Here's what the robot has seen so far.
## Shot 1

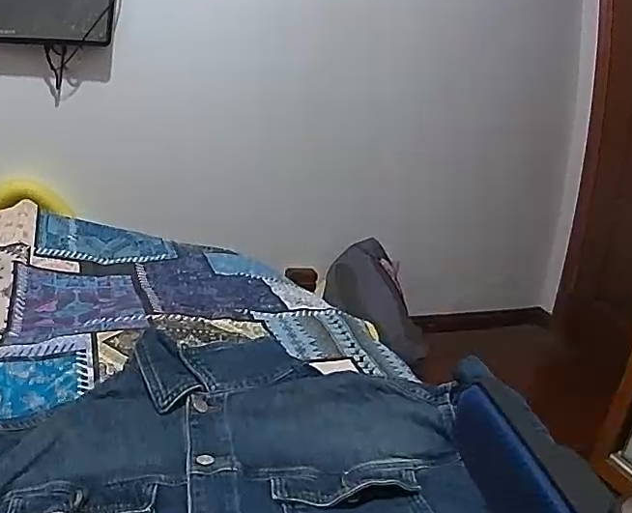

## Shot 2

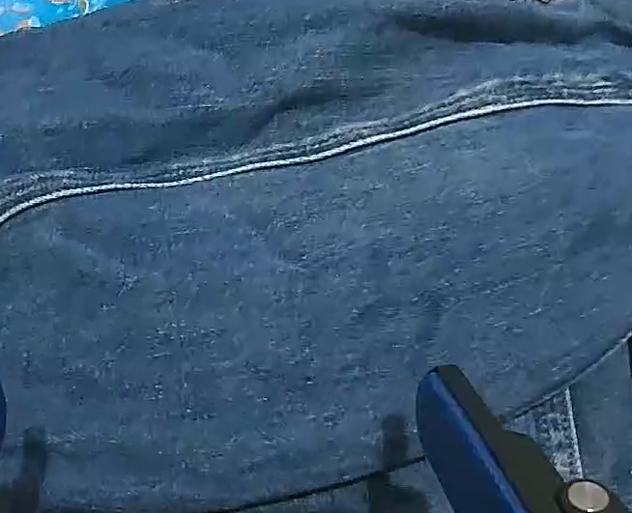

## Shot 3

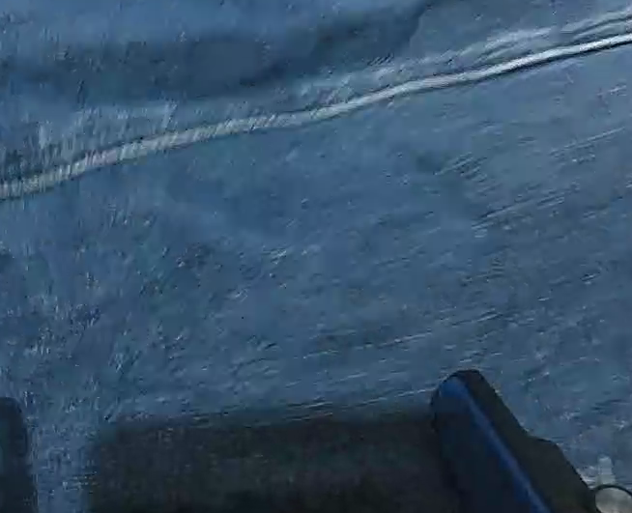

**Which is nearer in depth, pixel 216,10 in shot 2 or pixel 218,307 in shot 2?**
pixel 218,307 in shot 2

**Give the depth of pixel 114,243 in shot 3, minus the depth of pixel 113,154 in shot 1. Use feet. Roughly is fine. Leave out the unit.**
-5

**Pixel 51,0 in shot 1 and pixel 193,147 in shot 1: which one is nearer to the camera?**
pixel 51,0 in shot 1

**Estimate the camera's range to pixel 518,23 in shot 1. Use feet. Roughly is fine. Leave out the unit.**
7

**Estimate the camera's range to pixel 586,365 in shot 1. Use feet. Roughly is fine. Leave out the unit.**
7

